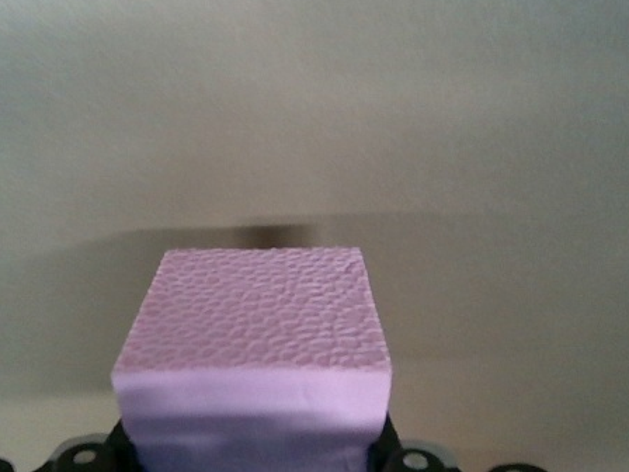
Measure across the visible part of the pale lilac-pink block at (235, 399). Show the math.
Physical size ≈ 5.9 cm
Edges: (118, 399), (386, 399)
Apparent size = 386 - 118 = 268 px
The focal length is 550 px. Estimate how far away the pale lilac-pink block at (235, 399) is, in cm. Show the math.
Depth = focal length * physical size / apparent size = 550 * 5.9 / 268 = 12.1 cm
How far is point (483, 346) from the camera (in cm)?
22.1
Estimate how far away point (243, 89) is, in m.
0.174
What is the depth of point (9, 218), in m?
0.191
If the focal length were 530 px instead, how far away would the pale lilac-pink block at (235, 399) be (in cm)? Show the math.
Depth = focal length * physical size / apparent size = 530 * 5.9 / 268 = 11.7 cm
